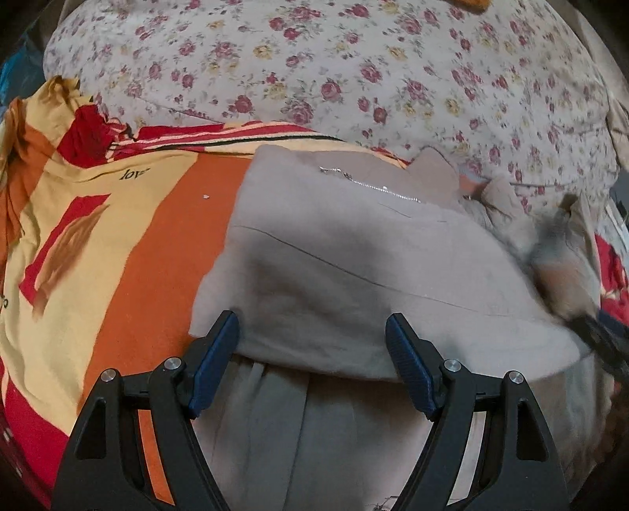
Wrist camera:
Find the depth of the rose-patterned quilt located at (315, 67). [centimetres] A rough figure will do.
=> Seen from the camera, the rose-patterned quilt located at (315, 67) lies at a depth of 23 centimetres.
The point at (364, 90) vs the grey garment located at (354, 267): is the first one nearer the camera?
=> no
Judge whether the point at (471, 148) lies more than 60 centimetres away from the camera.
=> no
